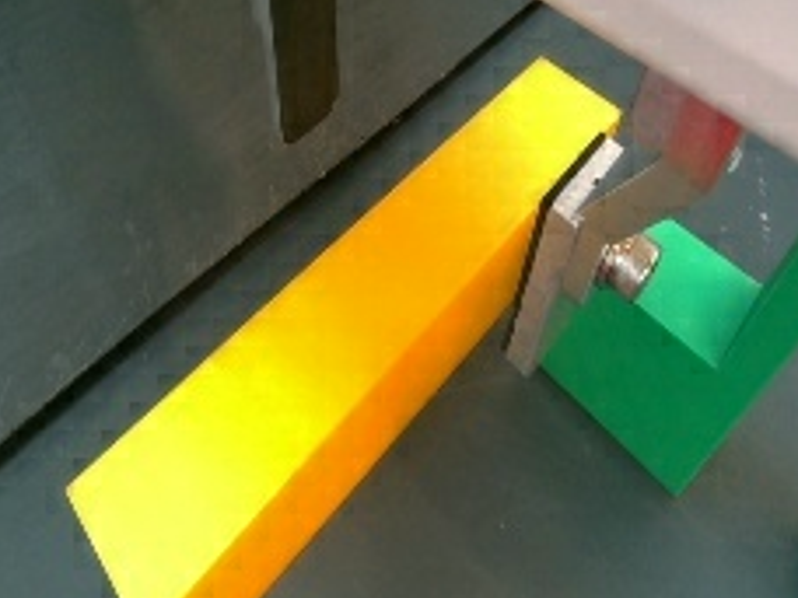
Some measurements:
| the long yellow-orange rectangular bar actual length | 7.7in |
| the long yellow-orange rectangular bar grip opening | 2.0in |
| the long yellow-orange rectangular bar camera range | 5.2in |
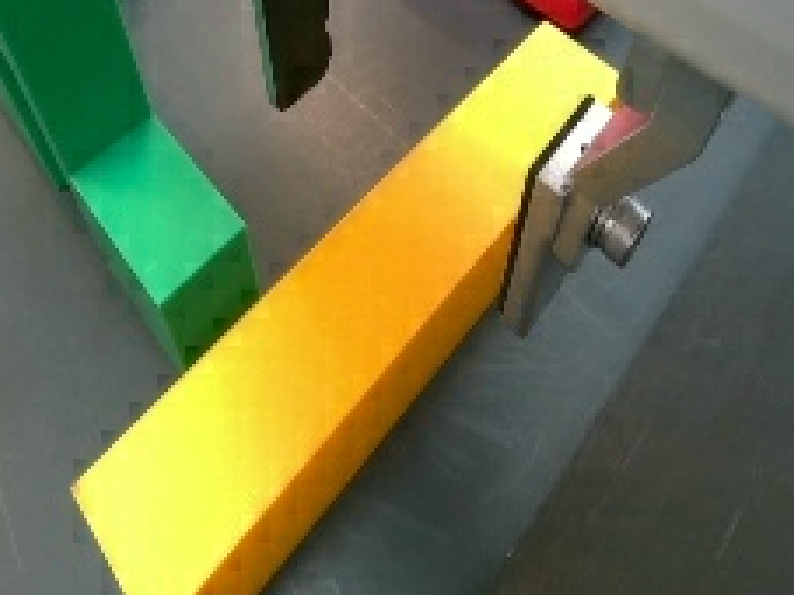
| the long yellow-orange rectangular bar camera range | 5.2in |
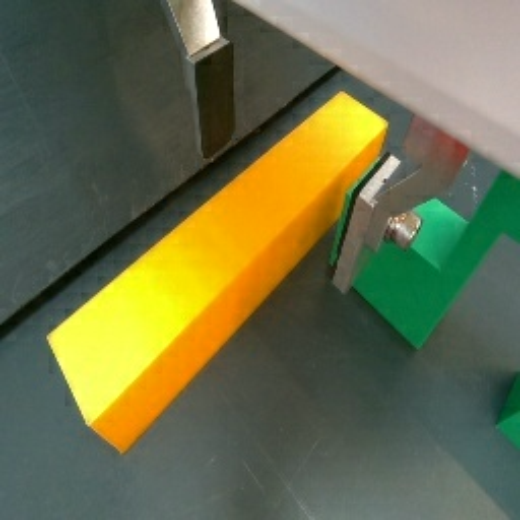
| the long yellow-orange rectangular bar camera range | 5.0in |
